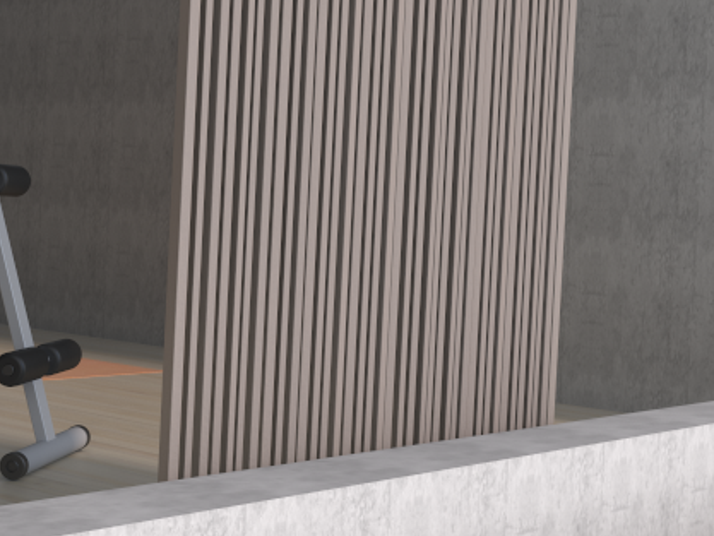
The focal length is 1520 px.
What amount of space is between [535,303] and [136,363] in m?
3.35

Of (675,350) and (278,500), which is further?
(675,350)

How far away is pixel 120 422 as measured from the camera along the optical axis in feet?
15.0

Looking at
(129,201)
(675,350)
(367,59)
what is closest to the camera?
(367,59)

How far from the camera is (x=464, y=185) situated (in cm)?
286

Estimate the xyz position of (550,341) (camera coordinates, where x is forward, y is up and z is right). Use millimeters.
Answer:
(3143, -151, 397)

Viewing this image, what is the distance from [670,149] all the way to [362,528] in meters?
3.29

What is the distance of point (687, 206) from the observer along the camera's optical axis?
17.4 ft

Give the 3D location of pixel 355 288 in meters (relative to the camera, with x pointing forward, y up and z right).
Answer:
(2.62, -0.04, 0.00)

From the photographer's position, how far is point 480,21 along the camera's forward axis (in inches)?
113

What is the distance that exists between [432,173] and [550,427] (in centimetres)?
63

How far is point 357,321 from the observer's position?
2621 mm

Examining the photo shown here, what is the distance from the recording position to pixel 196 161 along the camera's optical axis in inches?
91.3

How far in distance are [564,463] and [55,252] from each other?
16.3 ft

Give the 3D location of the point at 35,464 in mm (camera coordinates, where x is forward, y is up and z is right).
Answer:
(3614, -471, -770)

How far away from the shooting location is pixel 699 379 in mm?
5263

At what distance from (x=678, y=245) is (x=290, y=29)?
314 cm

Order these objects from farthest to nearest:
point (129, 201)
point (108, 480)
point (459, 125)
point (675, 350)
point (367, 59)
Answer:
point (129, 201) > point (675, 350) > point (108, 480) > point (459, 125) > point (367, 59)

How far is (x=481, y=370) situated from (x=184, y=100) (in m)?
0.94

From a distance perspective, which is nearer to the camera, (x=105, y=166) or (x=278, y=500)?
(x=278, y=500)

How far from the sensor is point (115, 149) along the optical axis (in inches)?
280

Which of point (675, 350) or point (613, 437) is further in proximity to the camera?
point (675, 350)

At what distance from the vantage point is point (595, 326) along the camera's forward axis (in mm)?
5516
